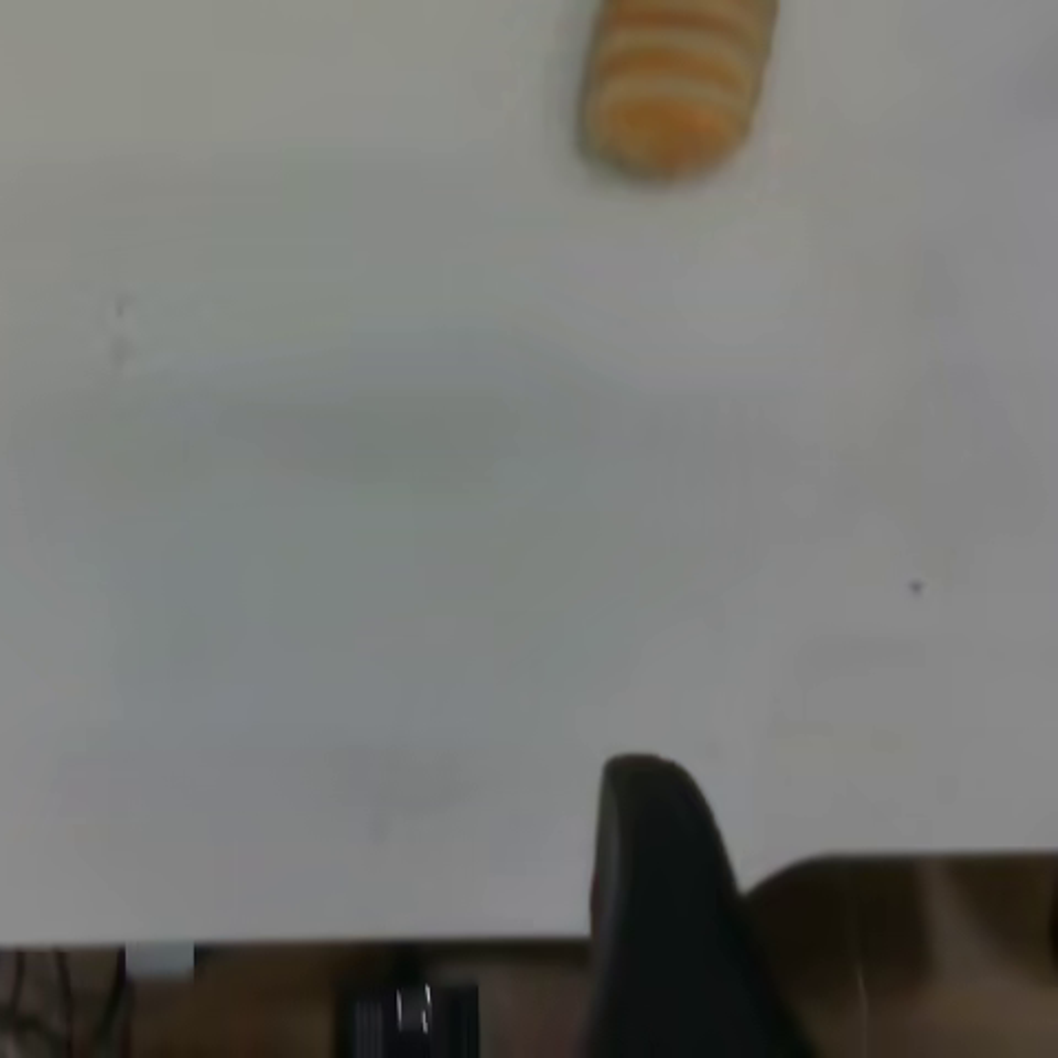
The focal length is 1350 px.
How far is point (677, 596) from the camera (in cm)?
46.4
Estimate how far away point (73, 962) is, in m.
1.147
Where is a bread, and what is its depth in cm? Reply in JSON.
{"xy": [673, 65], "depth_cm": 48.9}
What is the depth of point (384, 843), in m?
0.438
